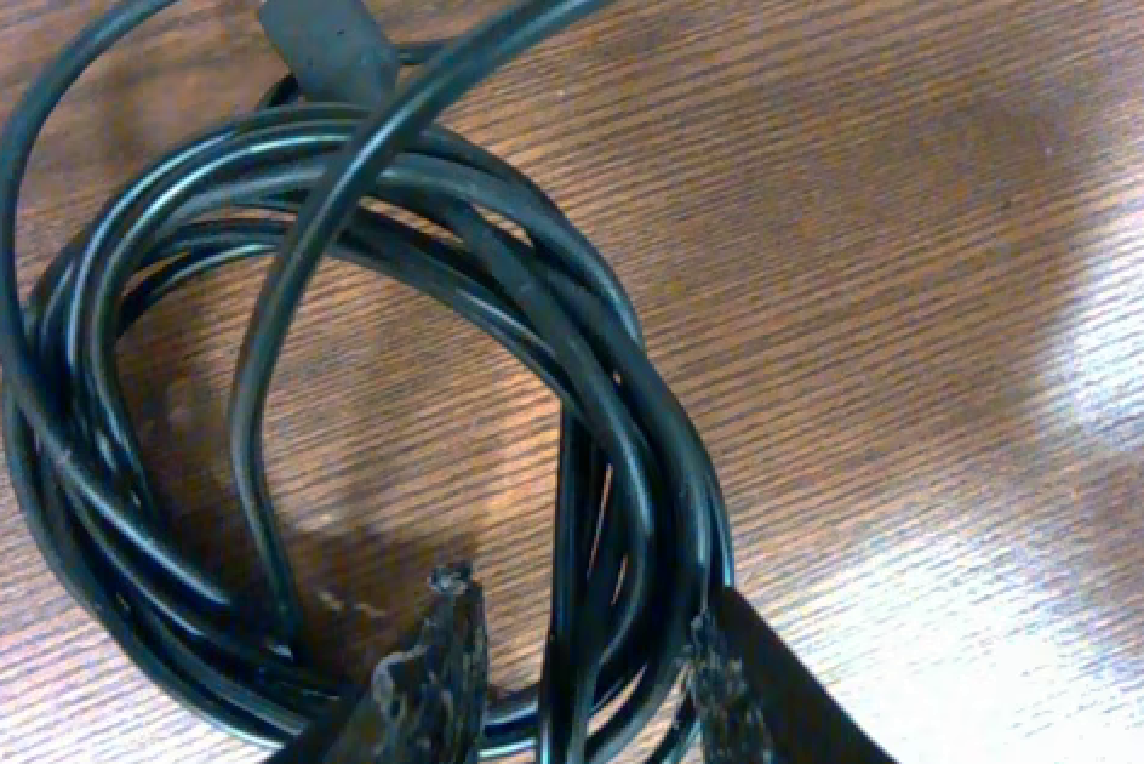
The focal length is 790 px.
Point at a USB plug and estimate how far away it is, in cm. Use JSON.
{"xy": [318, 18], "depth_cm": 11.6}
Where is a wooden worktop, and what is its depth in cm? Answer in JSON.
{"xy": [1045, 151], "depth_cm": 14.8}
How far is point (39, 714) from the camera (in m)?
0.13
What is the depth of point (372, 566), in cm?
13.2
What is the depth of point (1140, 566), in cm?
15.1
